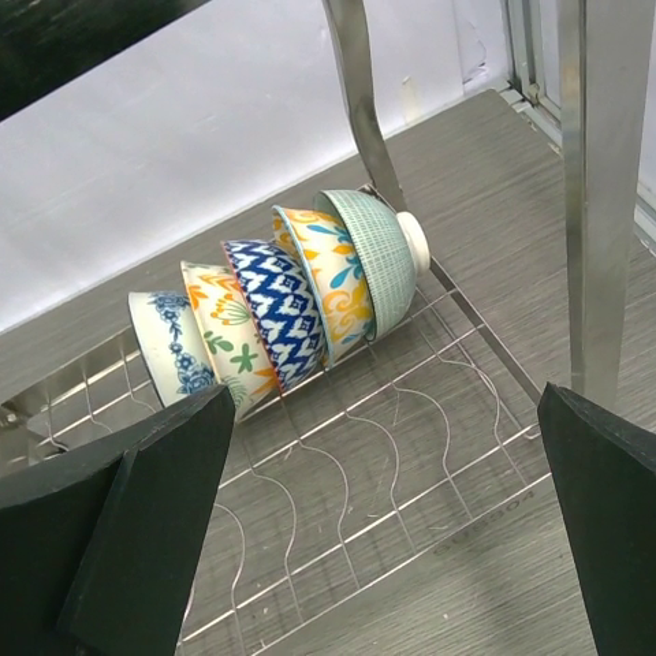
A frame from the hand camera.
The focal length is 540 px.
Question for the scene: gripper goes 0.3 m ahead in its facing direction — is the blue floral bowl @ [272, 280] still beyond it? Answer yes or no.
No.

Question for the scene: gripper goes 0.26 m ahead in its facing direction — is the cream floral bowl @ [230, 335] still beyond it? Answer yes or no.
No.

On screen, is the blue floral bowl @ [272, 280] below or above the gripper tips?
The blue floral bowl @ [272, 280] appears above the gripper tips in the shot.

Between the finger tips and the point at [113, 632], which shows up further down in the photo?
In the photo, the point at [113, 632] appears further down.

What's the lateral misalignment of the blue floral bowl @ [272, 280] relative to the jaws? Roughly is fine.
Looks like 0.07 m left.

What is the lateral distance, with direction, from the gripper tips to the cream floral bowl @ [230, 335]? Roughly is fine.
It's 0.10 m left.

